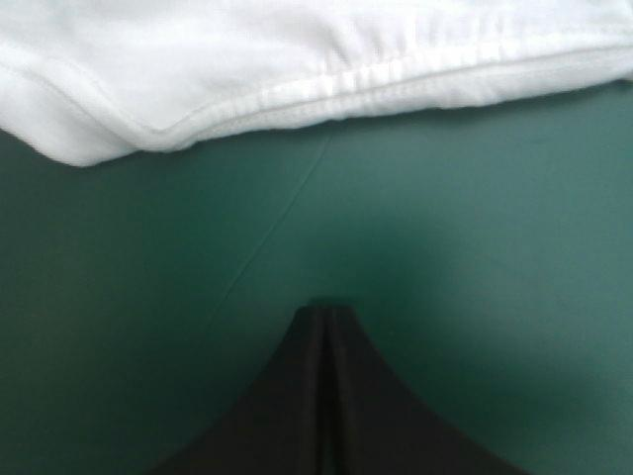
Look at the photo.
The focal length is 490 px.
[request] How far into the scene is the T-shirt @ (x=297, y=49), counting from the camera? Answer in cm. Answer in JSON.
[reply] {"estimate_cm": 11.8}
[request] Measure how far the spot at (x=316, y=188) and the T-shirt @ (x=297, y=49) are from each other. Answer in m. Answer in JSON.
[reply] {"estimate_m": 0.034}
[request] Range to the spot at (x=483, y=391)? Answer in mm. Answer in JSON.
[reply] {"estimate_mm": 115}
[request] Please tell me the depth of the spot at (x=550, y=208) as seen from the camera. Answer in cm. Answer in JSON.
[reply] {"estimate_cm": 11.5}
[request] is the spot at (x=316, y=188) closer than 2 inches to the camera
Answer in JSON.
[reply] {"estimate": false}
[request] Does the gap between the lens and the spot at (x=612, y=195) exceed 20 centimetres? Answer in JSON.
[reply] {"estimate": false}
